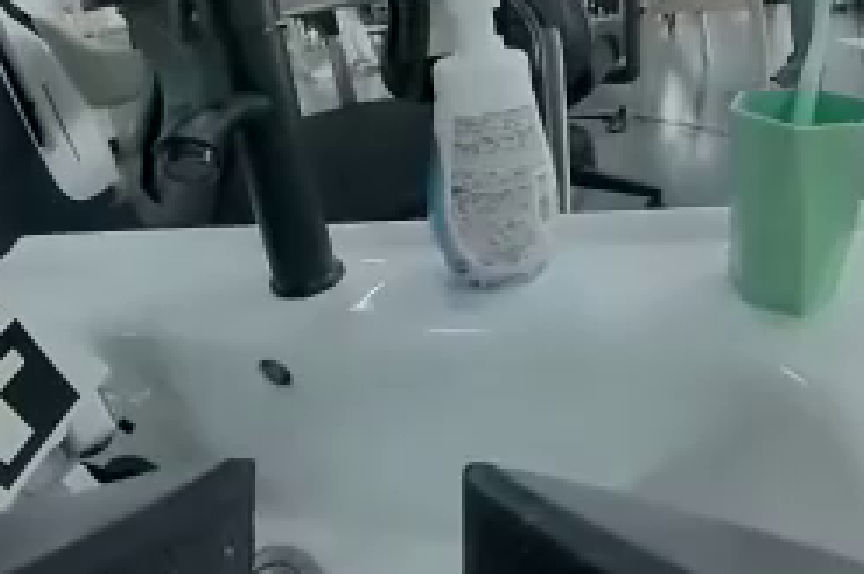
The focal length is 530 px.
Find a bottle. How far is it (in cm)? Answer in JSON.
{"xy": [487, 166], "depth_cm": 23.9}
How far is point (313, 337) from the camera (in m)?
0.279
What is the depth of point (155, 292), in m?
0.349
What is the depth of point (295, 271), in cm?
30.5
